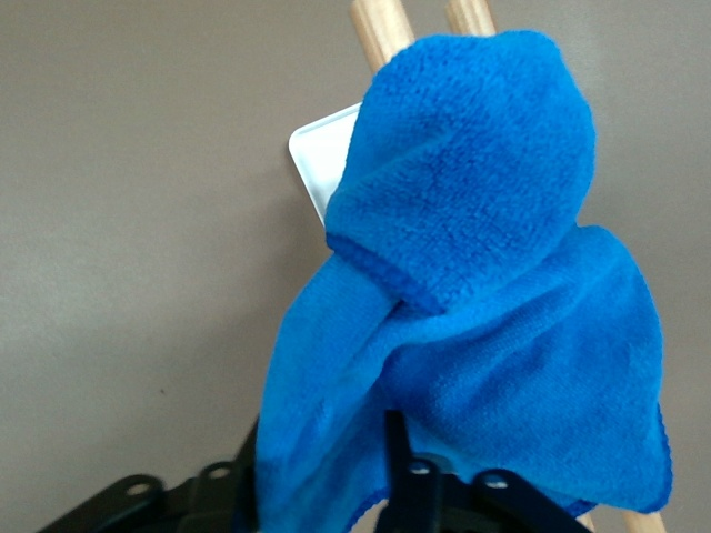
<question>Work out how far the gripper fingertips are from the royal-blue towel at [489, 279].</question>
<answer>94 mm.</answer>
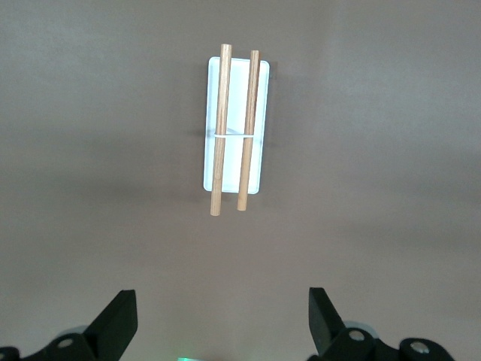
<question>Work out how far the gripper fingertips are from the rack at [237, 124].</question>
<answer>360 mm.</answer>
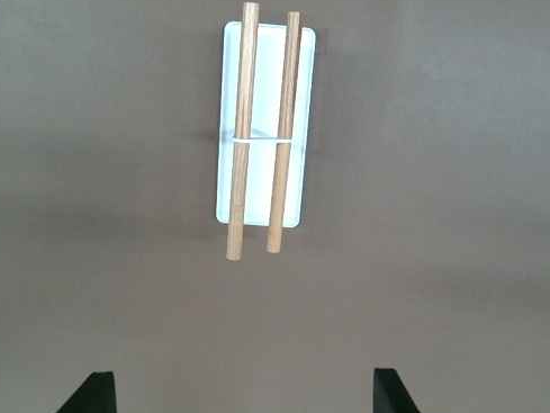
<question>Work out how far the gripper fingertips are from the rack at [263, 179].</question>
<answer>352 mm.</answer>
